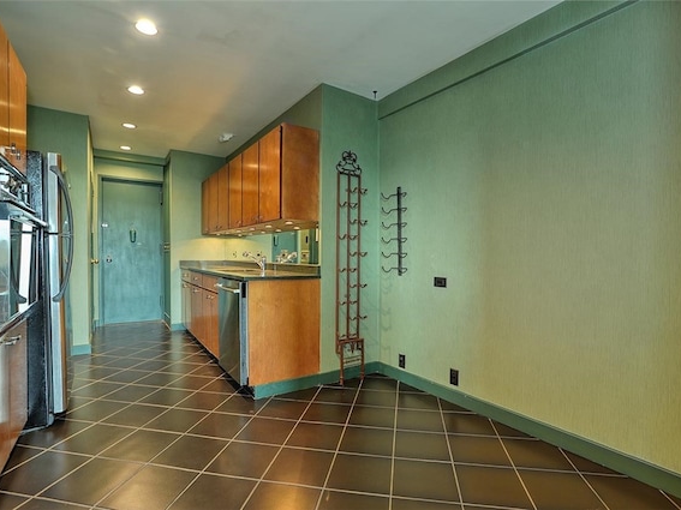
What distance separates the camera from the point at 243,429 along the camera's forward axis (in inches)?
92.6

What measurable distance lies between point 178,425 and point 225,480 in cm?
77

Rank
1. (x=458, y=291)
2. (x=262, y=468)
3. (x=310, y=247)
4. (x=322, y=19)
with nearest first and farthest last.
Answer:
1. (x=262, y=468)
2. (x=322, y=19)
3. (x=458, y=291)
4. (x=310, y=247)

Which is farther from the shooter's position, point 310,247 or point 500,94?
point 310,247

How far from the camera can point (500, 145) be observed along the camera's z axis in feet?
8.04

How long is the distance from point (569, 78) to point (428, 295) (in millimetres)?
1741

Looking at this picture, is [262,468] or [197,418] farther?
[197,418]

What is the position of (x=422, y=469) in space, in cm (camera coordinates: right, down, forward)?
(43, 112, 188)

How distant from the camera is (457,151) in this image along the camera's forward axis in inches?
108

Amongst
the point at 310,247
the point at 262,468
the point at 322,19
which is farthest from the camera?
the point at 310,247

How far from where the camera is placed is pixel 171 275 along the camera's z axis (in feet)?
17.3

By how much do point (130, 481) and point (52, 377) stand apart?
111 cm

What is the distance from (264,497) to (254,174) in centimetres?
288

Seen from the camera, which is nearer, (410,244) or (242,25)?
(242,25)

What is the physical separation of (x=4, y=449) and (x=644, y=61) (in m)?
3.67

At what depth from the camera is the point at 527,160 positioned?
2288 mm

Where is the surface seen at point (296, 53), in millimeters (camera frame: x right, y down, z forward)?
(-326, -1488, 2679)

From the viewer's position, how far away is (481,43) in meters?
2.50

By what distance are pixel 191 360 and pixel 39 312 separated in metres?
1.66

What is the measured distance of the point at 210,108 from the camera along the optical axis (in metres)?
3.76

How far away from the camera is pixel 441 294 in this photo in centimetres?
285

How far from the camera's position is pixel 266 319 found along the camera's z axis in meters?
2.93

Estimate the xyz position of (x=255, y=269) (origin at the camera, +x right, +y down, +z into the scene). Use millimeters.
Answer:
(-1126, 190, 4827)
